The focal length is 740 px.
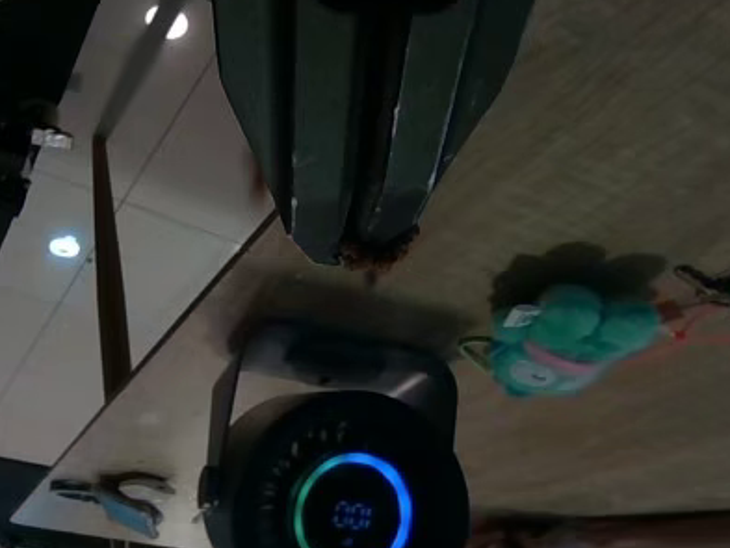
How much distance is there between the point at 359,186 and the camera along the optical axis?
0.09 metres

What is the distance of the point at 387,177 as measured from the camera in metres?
0.08

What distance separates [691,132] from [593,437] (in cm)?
35.4

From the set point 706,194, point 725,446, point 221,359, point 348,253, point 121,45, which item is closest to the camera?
point 348,253

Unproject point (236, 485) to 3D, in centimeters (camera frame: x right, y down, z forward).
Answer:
(-6.1, 10.1, 33.9)

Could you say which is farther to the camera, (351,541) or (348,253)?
(351,541)

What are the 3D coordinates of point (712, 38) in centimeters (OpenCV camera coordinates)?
(10.8, -7.3, 25.1)

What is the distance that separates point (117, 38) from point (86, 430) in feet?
2.37

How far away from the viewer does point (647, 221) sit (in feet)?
1.09

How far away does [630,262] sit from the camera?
14.01 inches

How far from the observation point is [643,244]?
344 mm

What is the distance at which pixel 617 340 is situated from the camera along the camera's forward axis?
362mm

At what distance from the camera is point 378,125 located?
7.8cm

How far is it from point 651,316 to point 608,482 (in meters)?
0.40

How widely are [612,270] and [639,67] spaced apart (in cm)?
12.3

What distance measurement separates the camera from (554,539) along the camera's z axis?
2.693 feet

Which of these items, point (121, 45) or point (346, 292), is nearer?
point (346, 292)

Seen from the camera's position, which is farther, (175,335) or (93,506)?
(93,506)

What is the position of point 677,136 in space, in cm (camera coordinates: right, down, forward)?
(11.3, -4.9, 28.8)

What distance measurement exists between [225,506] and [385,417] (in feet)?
0.30

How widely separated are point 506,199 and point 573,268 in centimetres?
6.4

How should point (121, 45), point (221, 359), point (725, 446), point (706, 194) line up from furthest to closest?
point (121, 45)
point (725, 446)
point (221, 359)
point (706, 194)

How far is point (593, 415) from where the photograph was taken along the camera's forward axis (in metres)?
0.54
